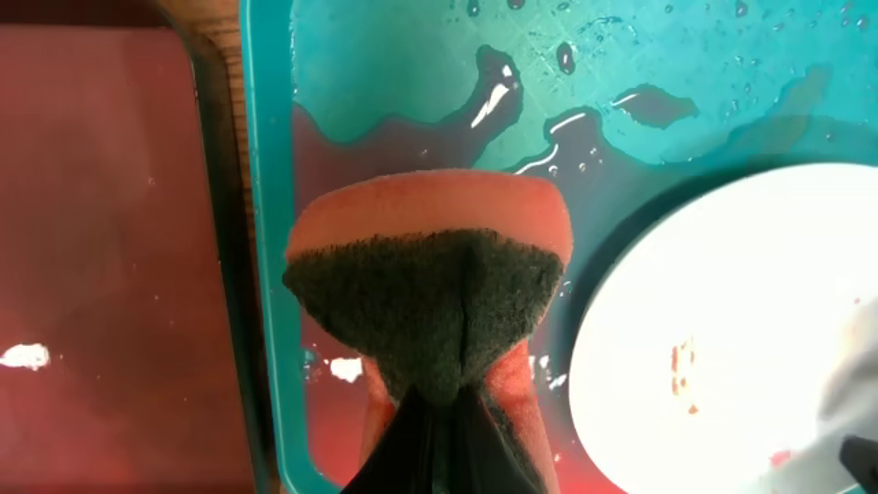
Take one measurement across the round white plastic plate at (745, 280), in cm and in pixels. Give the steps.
Real size ≈ 13.3 cm
Edges: (580, 328), (843, 328)
Apparent size = 843 - 580 = 263 px
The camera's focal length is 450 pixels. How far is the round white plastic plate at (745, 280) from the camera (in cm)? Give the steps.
Depth = focal length * real size / apparent size = 450 * 13.3 / 263 = 22.8 cm
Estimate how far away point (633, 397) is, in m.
0.230
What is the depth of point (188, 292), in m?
0.214
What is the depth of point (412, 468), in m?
0.061
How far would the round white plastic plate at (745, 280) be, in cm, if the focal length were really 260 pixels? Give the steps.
Depth = focal length * real size / apparent size = 260 * 13.3 / 263 = 13.1 cm
